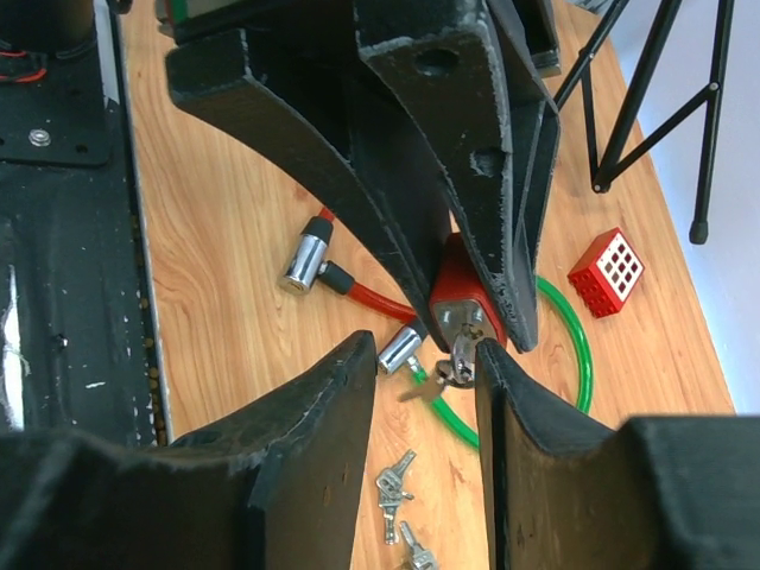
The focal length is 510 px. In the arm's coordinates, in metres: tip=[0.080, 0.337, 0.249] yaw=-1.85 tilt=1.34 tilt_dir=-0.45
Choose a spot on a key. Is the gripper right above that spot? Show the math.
Key: at (418, 549)
Spot straight below the gripper: (223, 427)
Offset right in the picture ≈ 0.144 m
Offset up in the picture ≈ -0.075 m
Picture right, in the arm's axes = (cos(yaw), sin(yaw)) = (cos(-1.85), sin(-1.85)) = (-0.276, -0.961)
Picture up, in the arm's axes = (-sin(yaw), cos(yaw)) = (0.961, -0.276)
Move = offset right × picture right + offset up × picture up = 0.144 × (-0.276, -0.961) + (-0.075) × (0.961, -0.276) = (-0.112, -0.118) m
New position = tip + move = (0.080, 0.337) + (-0.112, -0.118) = (-0.032, 0.219) m
Distance to move = √((-0.112)² + (-0.118)²) = 0.163 m
Lined up (within 0.02 m)? 0.163 ≥ 0.02, so no
